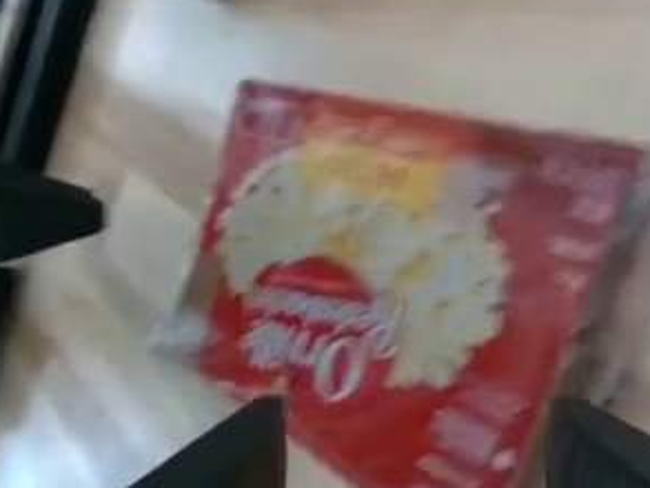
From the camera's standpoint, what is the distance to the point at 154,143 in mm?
342

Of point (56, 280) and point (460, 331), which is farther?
point (56, 280)

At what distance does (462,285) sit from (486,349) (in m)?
0.02

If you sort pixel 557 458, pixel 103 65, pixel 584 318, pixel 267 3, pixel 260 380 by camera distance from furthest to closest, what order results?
pixel 103 65
pixel 267 3
pixel 260 380
pixel 584 318
pixel 557 458

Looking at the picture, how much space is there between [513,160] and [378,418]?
68 mm

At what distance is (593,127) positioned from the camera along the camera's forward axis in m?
0.17

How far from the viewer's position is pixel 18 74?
0.44m

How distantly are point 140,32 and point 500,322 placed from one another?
0.949 ft

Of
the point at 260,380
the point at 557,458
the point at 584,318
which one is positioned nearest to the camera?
the point at 557,458

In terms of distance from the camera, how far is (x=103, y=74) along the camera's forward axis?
404mm

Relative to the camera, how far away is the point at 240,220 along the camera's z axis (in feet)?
0.77

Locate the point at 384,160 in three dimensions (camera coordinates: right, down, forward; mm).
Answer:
(16, -22, 191)

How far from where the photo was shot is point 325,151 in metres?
0.21

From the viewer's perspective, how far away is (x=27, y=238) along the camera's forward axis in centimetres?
24.4

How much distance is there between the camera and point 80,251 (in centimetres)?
38.0

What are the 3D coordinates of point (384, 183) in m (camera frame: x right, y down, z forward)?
(0.016, -0.016, 0.189)

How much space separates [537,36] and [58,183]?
15.9cm

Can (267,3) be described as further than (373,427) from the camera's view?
Yes

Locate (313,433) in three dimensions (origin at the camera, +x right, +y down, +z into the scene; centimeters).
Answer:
(-0.3, 5.0, 18.6)

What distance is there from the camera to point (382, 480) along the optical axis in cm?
16.5

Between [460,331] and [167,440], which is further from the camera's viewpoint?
[167,440]

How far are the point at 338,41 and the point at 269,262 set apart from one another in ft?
0.29

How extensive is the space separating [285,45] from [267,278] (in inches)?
4.16
